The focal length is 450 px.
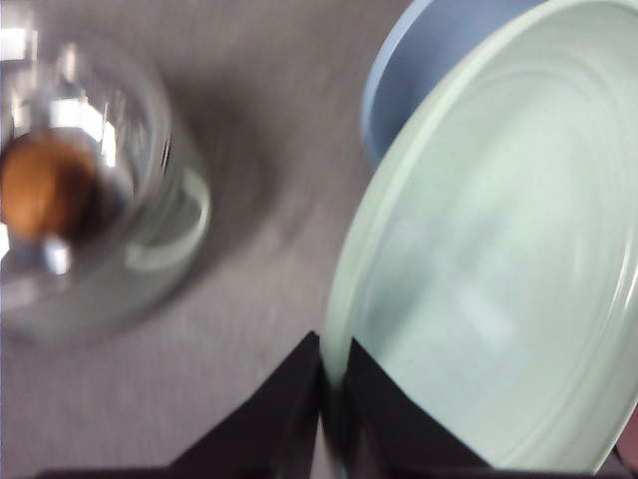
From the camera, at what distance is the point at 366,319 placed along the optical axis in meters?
0.127

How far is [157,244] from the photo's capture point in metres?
0.312

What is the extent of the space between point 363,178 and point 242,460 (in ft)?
1.330

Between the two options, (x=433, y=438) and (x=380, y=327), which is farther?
(x=380, y=327)

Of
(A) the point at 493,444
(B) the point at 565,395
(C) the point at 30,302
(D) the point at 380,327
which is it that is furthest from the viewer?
(C) the point at 30,302

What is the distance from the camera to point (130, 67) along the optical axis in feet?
1.103

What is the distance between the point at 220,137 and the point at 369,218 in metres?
0.409

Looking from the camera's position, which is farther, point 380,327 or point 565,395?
point 565,395

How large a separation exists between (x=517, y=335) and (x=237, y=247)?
11.74 inches

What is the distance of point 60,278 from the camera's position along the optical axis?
27.5 centimetres

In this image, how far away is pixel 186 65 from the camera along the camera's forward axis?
19.75 inches

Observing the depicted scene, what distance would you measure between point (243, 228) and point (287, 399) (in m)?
0.359

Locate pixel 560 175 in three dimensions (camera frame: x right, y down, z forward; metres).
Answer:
(0.085, -0.023, 0.166)

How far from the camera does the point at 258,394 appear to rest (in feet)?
0.294

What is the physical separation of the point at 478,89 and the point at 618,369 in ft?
0.529

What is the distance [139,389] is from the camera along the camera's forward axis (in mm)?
381

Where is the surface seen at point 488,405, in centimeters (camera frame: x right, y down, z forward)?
(6.3, 6.5, 17.6)

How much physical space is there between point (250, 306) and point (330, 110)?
22.7cm

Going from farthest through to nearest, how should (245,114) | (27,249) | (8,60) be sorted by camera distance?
(245,114) → (27,249) → (8,60)

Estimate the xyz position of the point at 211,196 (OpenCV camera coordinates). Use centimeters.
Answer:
(-11.5, -4.2, 44.7)

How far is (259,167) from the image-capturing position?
0.460 meters

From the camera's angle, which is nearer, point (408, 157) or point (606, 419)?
point (408, 157)

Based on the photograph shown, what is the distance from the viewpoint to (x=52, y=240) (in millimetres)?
359
